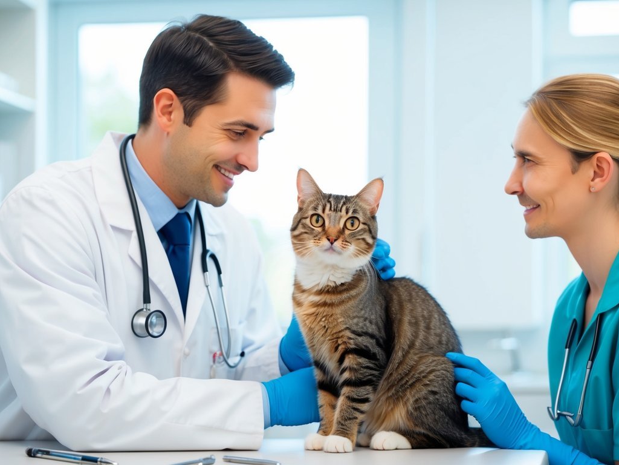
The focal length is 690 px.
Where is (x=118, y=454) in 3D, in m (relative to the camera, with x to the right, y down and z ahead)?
(-0.37, 0.43, 1.36)

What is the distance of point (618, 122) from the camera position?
5.23 ft

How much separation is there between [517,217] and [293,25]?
163 cm

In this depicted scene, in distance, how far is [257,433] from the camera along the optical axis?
4.65 ft

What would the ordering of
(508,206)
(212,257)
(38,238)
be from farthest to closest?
1. (508,206)
2. (212,257)
3. (38,238)

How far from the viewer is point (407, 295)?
1.79 meters

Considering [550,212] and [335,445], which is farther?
[550,212]

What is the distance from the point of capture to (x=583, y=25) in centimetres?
373

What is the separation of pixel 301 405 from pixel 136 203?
25.9 inches

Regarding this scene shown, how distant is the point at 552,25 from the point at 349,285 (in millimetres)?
2715

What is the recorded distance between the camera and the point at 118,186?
1.79 metres

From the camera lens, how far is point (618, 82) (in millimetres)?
1627

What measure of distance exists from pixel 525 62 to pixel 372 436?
2594 millimetres

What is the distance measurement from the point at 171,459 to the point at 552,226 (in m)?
1.02

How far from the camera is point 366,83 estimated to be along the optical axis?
12.5ft

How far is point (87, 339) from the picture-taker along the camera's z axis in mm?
1403

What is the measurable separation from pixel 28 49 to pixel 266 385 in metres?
2.51

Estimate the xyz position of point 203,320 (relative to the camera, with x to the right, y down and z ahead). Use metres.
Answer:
(-0.28, 0.23, 1.84)

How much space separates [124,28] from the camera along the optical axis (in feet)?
13.1

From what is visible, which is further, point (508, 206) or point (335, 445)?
point (508, 206)

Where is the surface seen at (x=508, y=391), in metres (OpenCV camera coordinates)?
(0.45, 0.36, 1.57)

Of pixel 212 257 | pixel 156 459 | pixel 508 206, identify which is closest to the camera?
pixel 156 459

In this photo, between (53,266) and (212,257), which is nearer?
(53,266)
